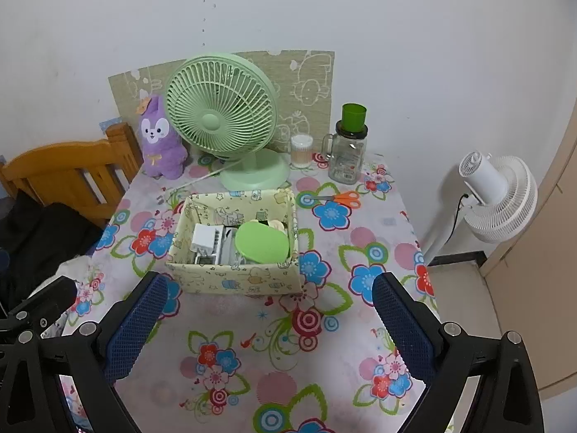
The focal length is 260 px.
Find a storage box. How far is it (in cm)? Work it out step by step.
Pixel: (219, 208)
Edges: (229, 192), (235, 293)
Apparent size = √((235 - 229)² + (293 - 192)²) = 101 px
Real size ≈ 17.5 cm
Distance = focal length × real size / apparent size = 260 × 17.5 / 101 = 45.0 cm
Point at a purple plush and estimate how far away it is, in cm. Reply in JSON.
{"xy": [164, 154], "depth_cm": 59.9}
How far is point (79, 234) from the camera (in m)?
0.810
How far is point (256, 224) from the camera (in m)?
0.430
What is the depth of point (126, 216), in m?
0.557
